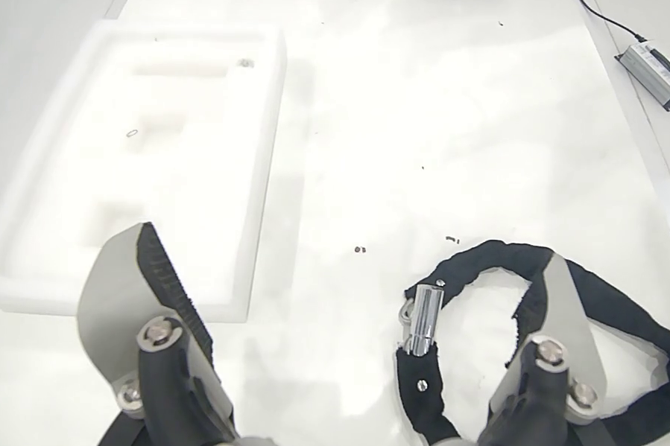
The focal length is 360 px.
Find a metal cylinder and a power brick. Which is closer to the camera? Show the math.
Metal cylinder: at (422, 318), depth ≈ 24.7 cm
Power brick: at (655, 74), depth ≈ 118.9 cm
Depths: 24.7 < 118.9
Closer: metal cylinder
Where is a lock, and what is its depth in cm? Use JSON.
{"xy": [419, 393], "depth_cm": 24.0}
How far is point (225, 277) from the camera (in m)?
0.250
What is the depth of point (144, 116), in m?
0.329
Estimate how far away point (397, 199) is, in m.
0.329
